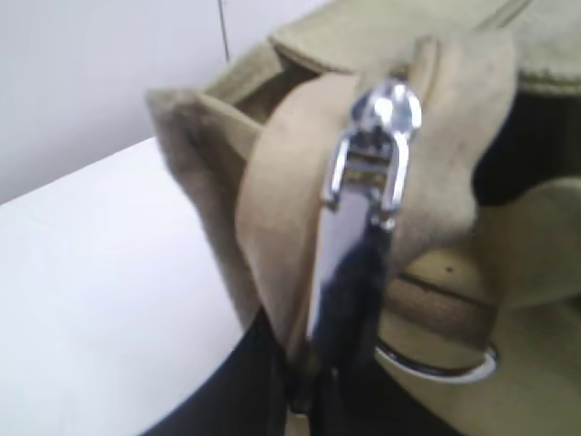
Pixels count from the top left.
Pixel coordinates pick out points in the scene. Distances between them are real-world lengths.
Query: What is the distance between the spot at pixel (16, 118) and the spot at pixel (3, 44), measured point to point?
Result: 60 mm
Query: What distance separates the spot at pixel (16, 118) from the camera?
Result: 373 mm
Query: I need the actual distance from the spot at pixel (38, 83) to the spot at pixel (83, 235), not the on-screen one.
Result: 141 mm
